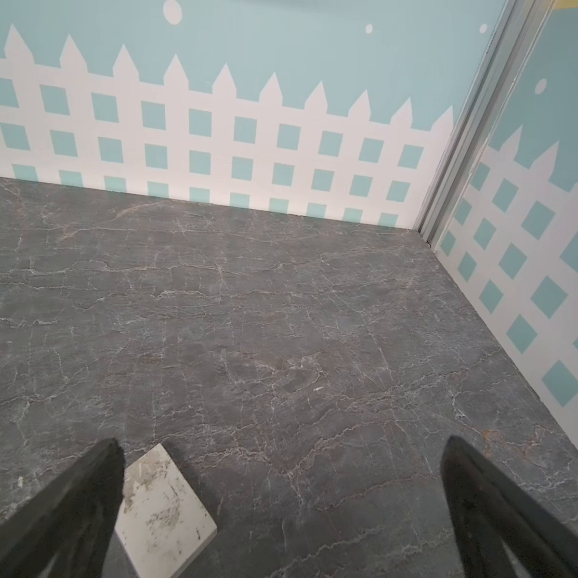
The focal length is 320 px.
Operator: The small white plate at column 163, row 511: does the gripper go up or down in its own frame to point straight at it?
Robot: In the end effector's frame, pointing straight at the small white plate at column 163, row 511 requires the gripper to move down.
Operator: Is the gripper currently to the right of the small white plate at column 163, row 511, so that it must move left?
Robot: yes
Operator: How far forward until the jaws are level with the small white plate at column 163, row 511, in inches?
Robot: Moving straight along its axis, the tool tip reaches the level of the small white plate at column 163, row 511 after 1.4 inches.
